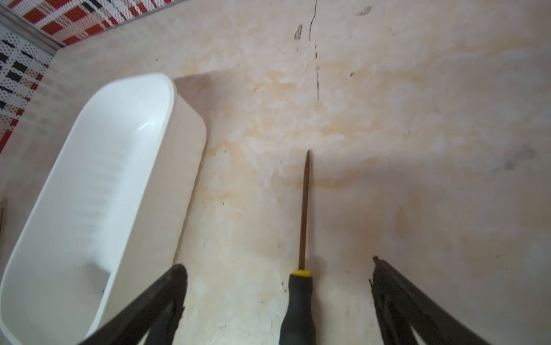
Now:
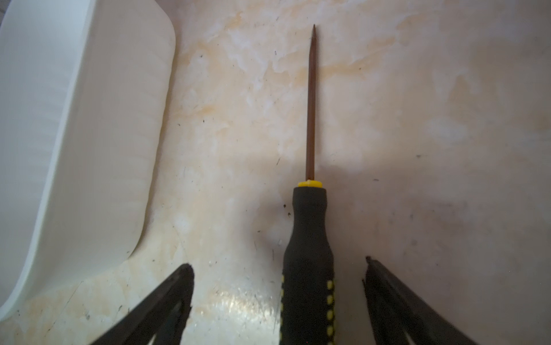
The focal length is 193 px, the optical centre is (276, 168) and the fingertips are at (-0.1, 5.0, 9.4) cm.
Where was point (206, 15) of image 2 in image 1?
[231, 121]
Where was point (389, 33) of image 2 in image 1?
[357, 165]
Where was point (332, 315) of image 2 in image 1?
out of view
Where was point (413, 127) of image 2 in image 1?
[372, 236]
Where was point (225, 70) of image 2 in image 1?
[243, 167]
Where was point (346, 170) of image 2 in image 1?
[327, 261]
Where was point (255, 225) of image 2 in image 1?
[259, 296]
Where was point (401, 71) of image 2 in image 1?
[365, 193]
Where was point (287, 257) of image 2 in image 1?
[283, 328]
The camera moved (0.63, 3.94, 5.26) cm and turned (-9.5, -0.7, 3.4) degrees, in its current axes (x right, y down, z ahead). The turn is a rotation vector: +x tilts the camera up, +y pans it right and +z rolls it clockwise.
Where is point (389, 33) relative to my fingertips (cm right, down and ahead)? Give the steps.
In image 1: (357, 165)
Lens distortion: small
With the camera's turn undone = (357, 165) rotated by (9.5, 0.7, -3.4) degrees = (360, 127)
Parallax in y = 127 - 33 = 94 px
Pixels from centre = 127 - 168 = -41 px
Depth = (focal length * move down - pixels from centre * move ahead) / parallax = (193 * 3.94 - (-41) * 5.26) / 94 = (760.42 - (-215.66)) / 94 = 976.08 / 94 = 10.4 cm
Right of the camera ≈ 6.1 cm
Down from the camera ≈ -6.8 cm
Offset = (right, down, depth) - fingertips = (6.1, -6.8, 10.4) - (-0.1, 5.0, 9.4) = (6.2, -11.8, 1.0) cm
If I closed now, would that point be between the fingertips? no
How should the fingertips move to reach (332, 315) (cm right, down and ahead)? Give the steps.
In image 1: out of view, so can't triangulate
Depth ≈ 8.1 cm
Right of the camera ≈ 2.3 cm
Down from the camera ≈ 5.8 cm
Offset = (right, down, depth) - fingertips = (2.3, 5.8, 8.1) - (-0.1, 5.0, 9.4) = (2.4, 0.8, -1.3) cm
If I closed now, would that point be between the fingertips? maybe
